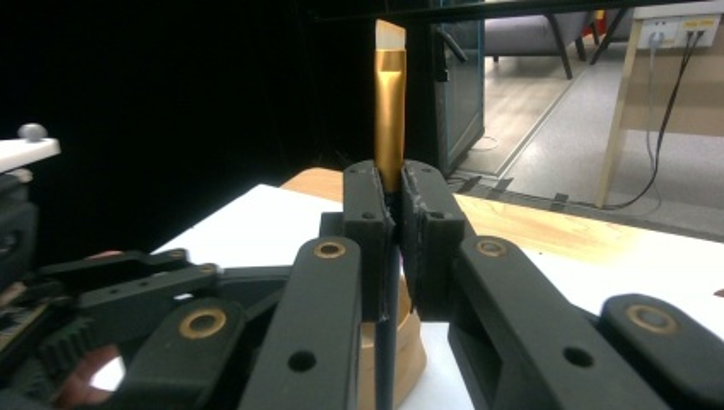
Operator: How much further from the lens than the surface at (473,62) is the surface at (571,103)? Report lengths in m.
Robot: 0.72 m
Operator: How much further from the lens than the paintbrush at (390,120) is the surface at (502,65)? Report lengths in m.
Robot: 3.47 m
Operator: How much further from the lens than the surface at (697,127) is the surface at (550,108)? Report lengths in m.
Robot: 1.31 m
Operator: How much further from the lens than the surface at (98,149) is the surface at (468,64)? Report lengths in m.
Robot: 0.87 m
